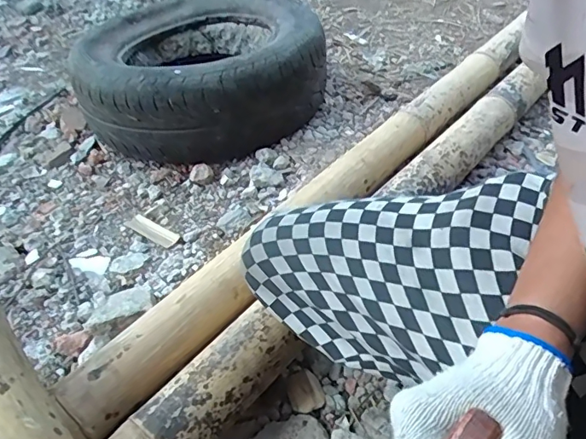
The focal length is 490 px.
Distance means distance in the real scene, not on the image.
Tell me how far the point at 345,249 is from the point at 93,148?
841 mm

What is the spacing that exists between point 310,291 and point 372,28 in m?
1.392

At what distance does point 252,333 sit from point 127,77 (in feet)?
1.985

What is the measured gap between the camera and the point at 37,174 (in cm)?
104.6

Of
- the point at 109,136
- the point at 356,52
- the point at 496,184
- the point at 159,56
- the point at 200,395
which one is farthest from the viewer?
the point at 356,52

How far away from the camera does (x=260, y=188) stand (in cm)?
99.5

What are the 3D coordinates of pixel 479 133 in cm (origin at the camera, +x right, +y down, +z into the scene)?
(37.1, -17.1, 96.2)

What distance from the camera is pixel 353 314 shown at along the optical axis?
1.586 feet

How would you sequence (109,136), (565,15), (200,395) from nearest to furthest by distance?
(565,15), (200,395), (109,136)

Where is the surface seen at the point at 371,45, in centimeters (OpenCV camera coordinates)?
(25.6, -56.7, 156.8)

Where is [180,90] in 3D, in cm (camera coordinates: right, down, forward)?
(-22.3, -25.5, 95.2)

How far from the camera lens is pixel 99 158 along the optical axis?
110.1 centimetres

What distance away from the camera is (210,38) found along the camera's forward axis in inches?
54.09

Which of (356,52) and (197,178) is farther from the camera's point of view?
(356,52)

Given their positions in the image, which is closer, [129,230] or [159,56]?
[129,230]

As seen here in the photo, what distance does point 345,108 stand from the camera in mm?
1221

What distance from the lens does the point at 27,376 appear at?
49.3cm

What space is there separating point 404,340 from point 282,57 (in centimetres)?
74.4

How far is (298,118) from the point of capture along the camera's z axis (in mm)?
1110

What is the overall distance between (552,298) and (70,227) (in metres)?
0.858

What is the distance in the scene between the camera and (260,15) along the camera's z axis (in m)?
1.268

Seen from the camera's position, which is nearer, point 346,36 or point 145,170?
point 145,170

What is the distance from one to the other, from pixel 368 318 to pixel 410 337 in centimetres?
4.9
